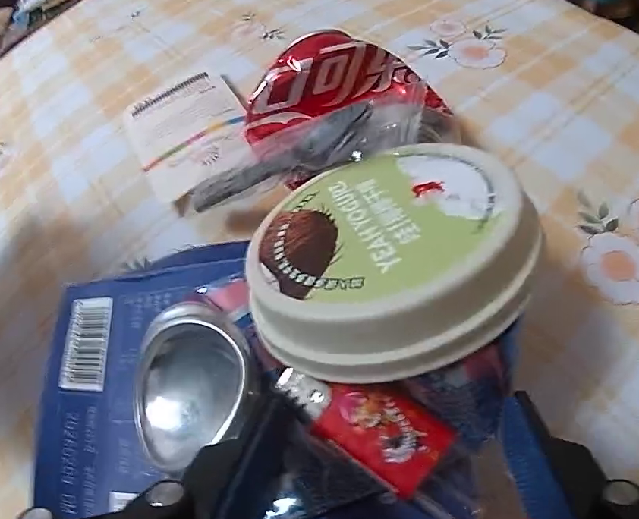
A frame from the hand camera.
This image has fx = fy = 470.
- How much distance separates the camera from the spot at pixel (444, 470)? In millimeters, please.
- Its depth is about 113 mm.
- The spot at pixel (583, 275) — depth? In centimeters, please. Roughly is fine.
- About 19 cm from the camera.
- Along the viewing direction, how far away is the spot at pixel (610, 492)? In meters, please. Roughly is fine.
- Maybe 0.06 m.
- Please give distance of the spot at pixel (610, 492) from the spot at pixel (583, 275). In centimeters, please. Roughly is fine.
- About 15 cm, straight-line.
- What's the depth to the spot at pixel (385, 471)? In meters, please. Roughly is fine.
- I'd estimate 0.11 m.
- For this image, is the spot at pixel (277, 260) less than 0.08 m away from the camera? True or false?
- false
